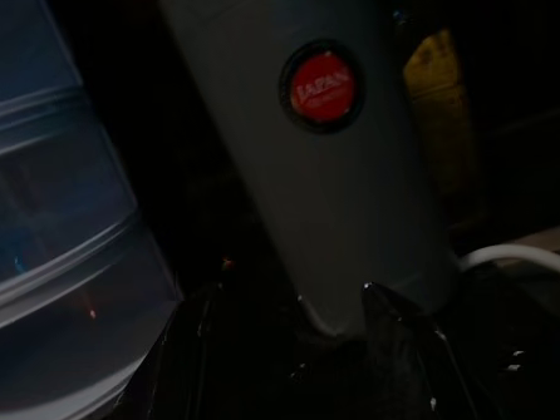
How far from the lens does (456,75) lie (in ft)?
1.385

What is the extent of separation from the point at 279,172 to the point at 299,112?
0.039 m

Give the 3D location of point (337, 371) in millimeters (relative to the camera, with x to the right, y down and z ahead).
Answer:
(37, 106, 321)

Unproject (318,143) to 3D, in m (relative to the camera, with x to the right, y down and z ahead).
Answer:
(0.021, -0.037, 0.287)

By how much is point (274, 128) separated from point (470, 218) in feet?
0.771

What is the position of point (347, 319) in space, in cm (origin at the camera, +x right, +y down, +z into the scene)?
(4.5, 7.4, 33.5)

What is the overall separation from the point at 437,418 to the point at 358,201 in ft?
0.764

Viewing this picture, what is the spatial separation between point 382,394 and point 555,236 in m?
0.374

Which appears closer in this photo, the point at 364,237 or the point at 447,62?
the point at 364,237

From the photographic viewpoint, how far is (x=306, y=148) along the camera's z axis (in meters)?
0.289

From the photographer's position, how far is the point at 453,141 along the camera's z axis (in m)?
0.433

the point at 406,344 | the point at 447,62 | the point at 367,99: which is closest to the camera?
the point at 406,344

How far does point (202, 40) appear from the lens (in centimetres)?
28.6

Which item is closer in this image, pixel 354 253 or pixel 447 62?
pixel 354 253

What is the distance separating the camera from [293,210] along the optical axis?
0.313 meters

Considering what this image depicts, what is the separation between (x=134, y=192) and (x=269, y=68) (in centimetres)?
17.3

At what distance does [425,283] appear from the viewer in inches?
12.68

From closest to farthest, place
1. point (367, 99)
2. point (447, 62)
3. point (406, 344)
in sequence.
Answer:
1. point (406, 344)
2. point (367, 99)
3. point (447, 62)

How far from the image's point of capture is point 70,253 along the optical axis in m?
0.315

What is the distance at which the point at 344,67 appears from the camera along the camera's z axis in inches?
10.88

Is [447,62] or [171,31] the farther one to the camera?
[447,62]

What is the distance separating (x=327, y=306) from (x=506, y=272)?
144 millimetres

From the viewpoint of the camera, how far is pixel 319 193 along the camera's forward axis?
0.300 metres
